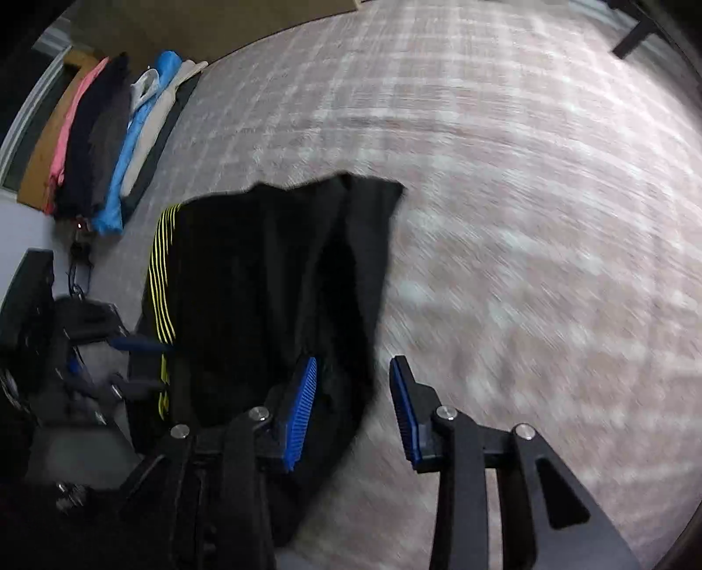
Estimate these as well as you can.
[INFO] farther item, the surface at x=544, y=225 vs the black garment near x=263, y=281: black garment near x=263, y=281
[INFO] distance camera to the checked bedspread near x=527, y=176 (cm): 12.7
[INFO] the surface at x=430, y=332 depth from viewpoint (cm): 14.1
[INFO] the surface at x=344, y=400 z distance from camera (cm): 14.9
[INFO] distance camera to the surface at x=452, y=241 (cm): 14.2
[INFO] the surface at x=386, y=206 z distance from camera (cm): 15.9
